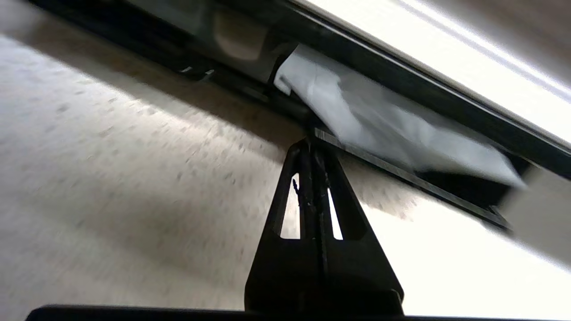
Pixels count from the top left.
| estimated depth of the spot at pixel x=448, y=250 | 183 mm |
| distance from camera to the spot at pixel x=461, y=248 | 183 mm |
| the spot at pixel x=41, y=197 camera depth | 174 mm |
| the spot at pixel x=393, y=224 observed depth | 176 mm |
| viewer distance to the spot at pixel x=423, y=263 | 186 mm |
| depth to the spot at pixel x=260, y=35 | 121 mm |
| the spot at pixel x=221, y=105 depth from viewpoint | 154 mm |
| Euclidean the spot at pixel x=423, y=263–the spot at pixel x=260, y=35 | 168 mm |
